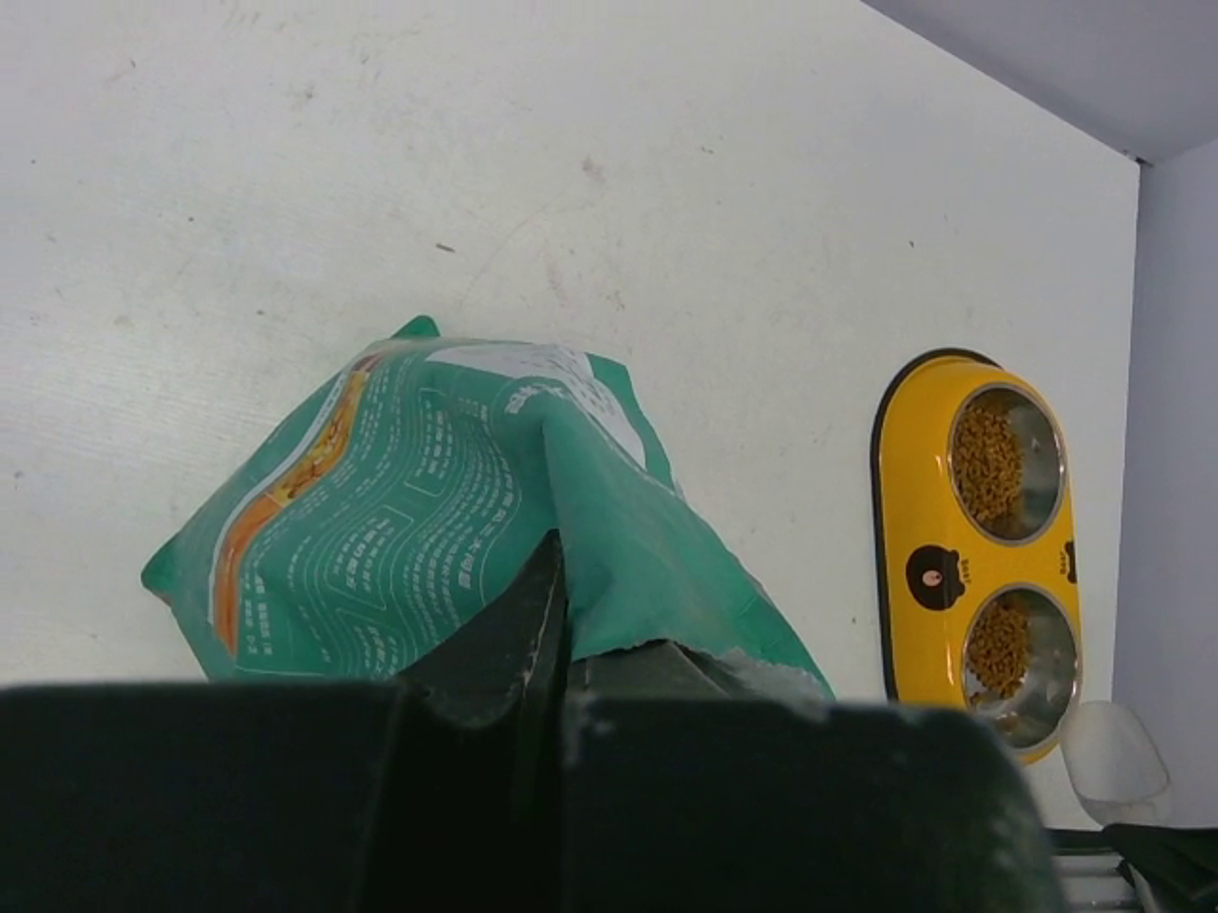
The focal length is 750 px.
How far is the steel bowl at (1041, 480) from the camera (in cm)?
64.1
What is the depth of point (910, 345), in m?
0.654
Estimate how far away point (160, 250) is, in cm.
42.8
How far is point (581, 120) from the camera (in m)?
0.544
